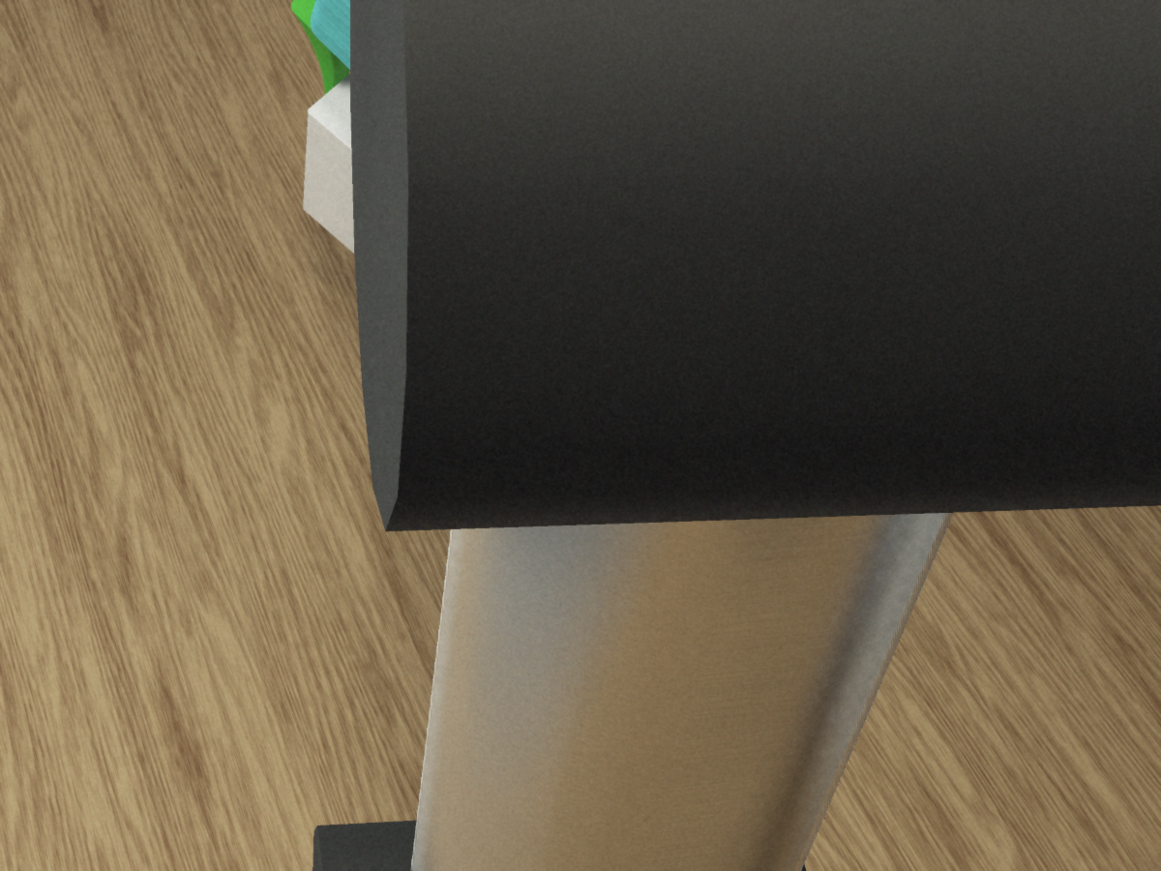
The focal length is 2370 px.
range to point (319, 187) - 101.9 cm
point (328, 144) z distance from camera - 98.2 cm
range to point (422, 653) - 91.6 cm
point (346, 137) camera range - 97.1 cm
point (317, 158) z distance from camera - 99.9 cm
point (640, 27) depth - 26.7 cm
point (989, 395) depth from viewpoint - 29.0 cm
